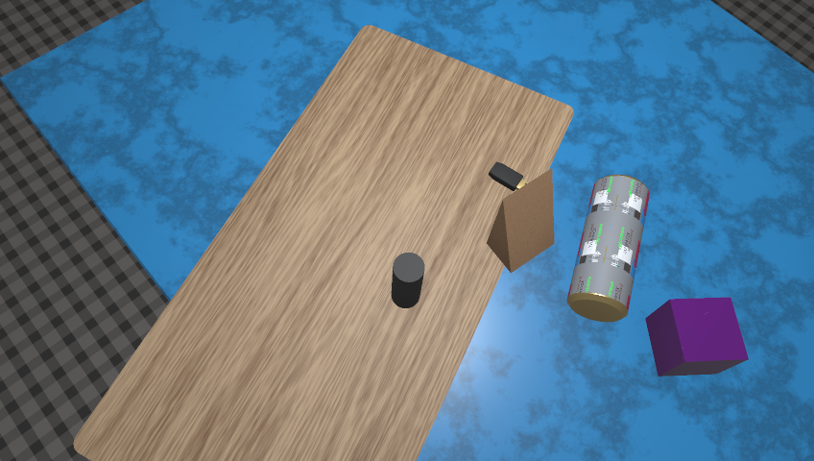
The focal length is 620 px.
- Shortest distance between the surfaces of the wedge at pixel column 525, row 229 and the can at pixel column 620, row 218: 1.0 inches
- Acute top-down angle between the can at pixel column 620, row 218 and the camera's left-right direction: 71°
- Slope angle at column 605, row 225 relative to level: 30°
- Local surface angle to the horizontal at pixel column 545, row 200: 67°
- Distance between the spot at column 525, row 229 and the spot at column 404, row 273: 5.0 inches
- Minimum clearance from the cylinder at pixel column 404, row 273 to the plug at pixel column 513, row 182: 5.5 inches
